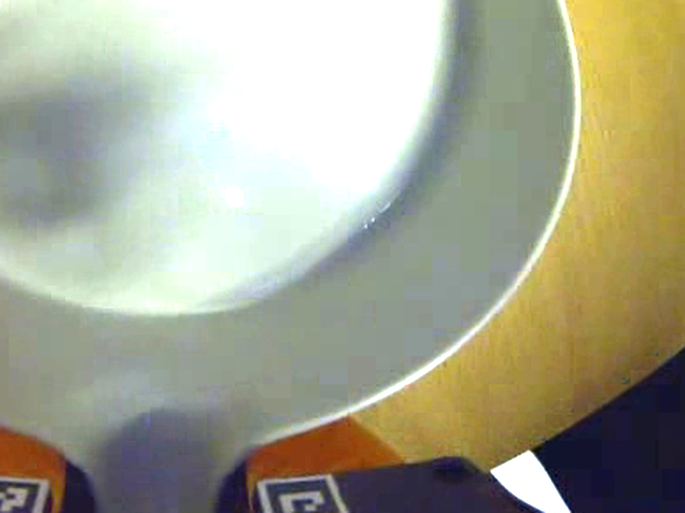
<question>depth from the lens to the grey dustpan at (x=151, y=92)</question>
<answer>4.7 inches</answer>
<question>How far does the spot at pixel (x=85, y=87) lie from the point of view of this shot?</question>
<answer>4.4 inches</answer>
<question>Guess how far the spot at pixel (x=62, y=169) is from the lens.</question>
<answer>4.6 inches</answer>
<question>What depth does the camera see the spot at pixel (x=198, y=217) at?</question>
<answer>5.1 inches</answer>
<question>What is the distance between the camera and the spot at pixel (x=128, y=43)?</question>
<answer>4.5 inches</answer>
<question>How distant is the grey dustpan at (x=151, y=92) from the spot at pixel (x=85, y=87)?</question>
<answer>0.6 inches</answer>
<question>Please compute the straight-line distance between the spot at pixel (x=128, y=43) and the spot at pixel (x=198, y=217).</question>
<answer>2.0 inches</answer>
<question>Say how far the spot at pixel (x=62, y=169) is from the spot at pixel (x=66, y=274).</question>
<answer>1.1 inches</answer>
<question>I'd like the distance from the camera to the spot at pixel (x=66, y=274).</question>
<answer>4.8 inches</answer>
